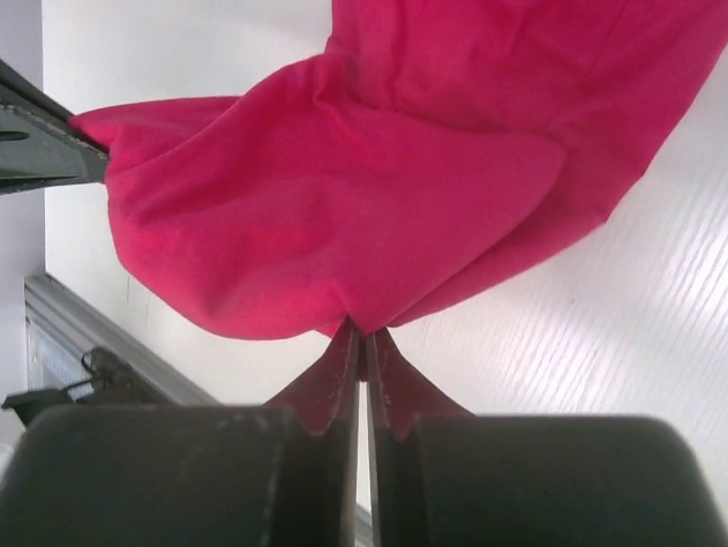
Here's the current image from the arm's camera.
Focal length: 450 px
Q1. depth of pixel column 54, row 45
I need it in millimeters.
A1. About 539 mm

Q2. what is distance of pixel column 706, row 315 to the camera
I need it in millimeters.
A2. About 263 mm

Q3. How far away from the viewer does pixel column 673, row 229 sit (millimeters)?
A3. About 263 mm

Q4. How far does the camera sit from pixel column 214, row 254 (millimeters)?
A4. About 176 mm

Q5. From the camera's point of view, how much farther is pixel column 44, row 283 than pixel column 583, row 66 (millimeters)?
A5. About 426 mm

Q6. For this image, determine the depth of pixel column 687, row 257. I need it in millimeters.
A6. About 262 mm

Q7. Say how far pixel column 44, row 283 is from pixel column 214, row 254. I need it in millimeters.
A7. About 667 mm

Q8. What is the true 3D distance from pixel column 673, row 229 to pixel column 54, row 45 (millimeters)?
A8. About 669 mm

